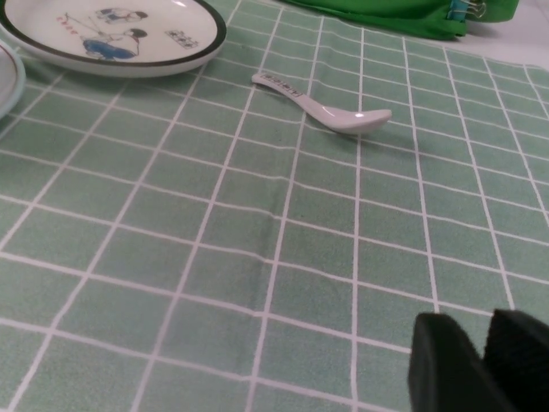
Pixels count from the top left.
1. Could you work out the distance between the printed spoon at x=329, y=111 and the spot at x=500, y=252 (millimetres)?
175
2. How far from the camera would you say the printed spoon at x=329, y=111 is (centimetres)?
43
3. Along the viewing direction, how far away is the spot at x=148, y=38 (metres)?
0.48
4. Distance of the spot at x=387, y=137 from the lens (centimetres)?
44
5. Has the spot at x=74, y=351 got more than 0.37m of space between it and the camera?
No.
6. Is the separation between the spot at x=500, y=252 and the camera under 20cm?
No.
